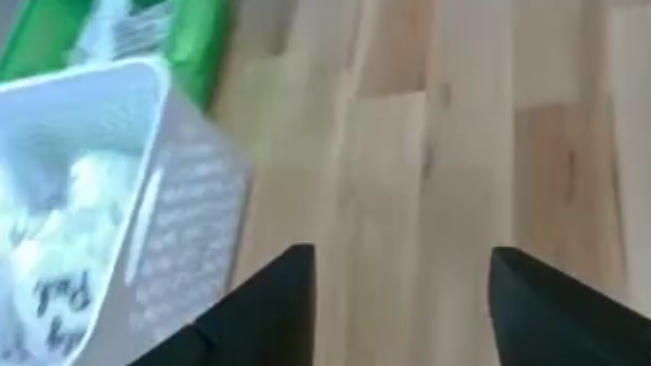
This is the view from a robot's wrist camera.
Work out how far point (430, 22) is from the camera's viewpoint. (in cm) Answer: Approximately 34.0 cm
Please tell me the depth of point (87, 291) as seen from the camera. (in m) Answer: Approximately 0.296 m
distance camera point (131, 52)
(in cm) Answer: Approximately 40.3 cm
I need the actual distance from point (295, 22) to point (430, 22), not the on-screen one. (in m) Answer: Approximately 0.091 m
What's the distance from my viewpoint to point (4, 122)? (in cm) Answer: Approximately 35.3 cm
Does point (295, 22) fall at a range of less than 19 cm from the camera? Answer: No
